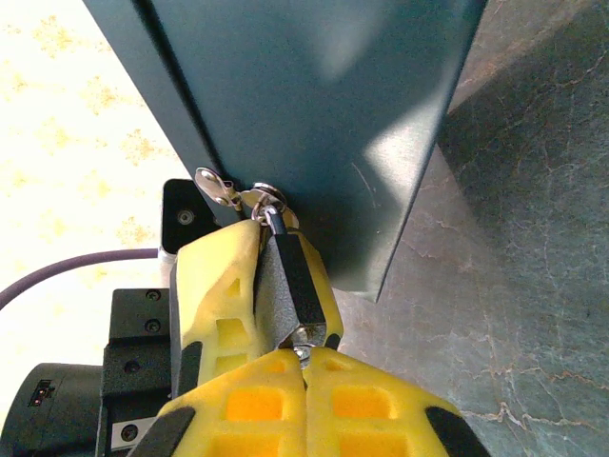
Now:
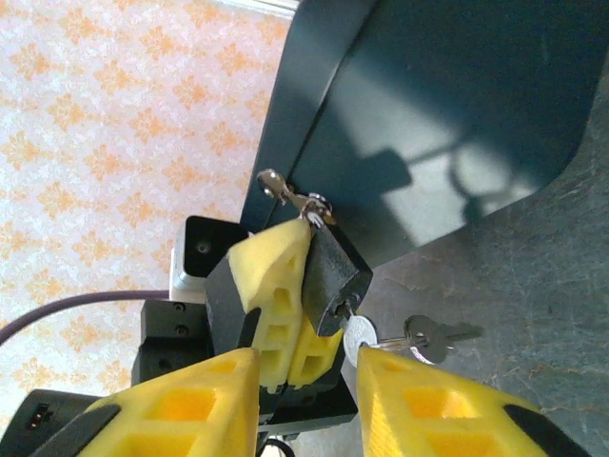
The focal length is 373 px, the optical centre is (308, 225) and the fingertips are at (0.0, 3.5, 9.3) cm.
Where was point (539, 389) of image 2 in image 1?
[560, 398]
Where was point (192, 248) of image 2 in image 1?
[171, 218]
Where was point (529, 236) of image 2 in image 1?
[573, 219]
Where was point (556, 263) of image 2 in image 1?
[605, 258]
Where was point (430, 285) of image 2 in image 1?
[444, 255]
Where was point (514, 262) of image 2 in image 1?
[548, 247]
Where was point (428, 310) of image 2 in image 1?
[439, 283]
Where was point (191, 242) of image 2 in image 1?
[170, 211]
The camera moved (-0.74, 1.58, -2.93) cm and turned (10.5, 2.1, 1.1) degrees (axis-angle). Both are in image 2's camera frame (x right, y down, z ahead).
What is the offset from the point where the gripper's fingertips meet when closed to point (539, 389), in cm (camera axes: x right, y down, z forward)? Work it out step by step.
In image 1: (560, 398)
Lens distortion: small
Without the rotation = (560, 398) rotated by (-10.5, -2.1, -1.1) degrees = (571, 478)
Shift in y = 478 - 389 = 89 px
Pixels from centre = 478 - 225 = 253 px
Depth = (focal length × move down - pixels from centre × move ahead) / shift = (373 × 1.58 - 253 × (-2.93)) / 89 = (589.34 - (-741.29)) / 89 = 1330.63 / 89 = 15.0 cm
Right of the camera = (x - centre x) × depth / focal length = (539 - 308) × 15.0 / 373 = 9.3 cm
Down from the camera = (y - centre y) × depth / focal length = (389 - 225) × 15.0 / 373 = 6.6 cm
Offset = (right, down, depth) - fingertips = (9.3, 6.6, 15.0) - (0.0, 3.5, 9.3) = (9.3, 3.1, 5.7) cm
Is that point where the fingertips would close? no
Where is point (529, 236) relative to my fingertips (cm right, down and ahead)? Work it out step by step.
In image 1: (573, 219)
Lens distortion: small
Without the rotation = (573, 219) rotated by (-10.5, -2.1, -1.1) degrees = (557, 282)
Shift in y = 282 - 236 = 46 px
Pixels from centre = 282 - 225 = 57 px
Depth = (focal length × move down - pixels from centre × move ahead) / shift = (373 × 1.58 - 57 × (-2.93)) / 46 = (589.34 - (-167.01)) / 46 = 756.35 / 46 = 16.4 cm
Right of the camera = (x - centre x) × depth / focal length = (529 - 308) × 16.4 / 373 = 9.7 cm
Down from the camera = (y - centre y) × depth / focal length = (236 - 225) × 16.4 / 373 = 0.5 cm
Offset = (right, down, depth) - fingertips = (9.7, 0.5, 16.4) - (0.0, 3.5, 9.3) = (9.7, -3.0, 7.1) cm
Is that point where the fingertips would close? no
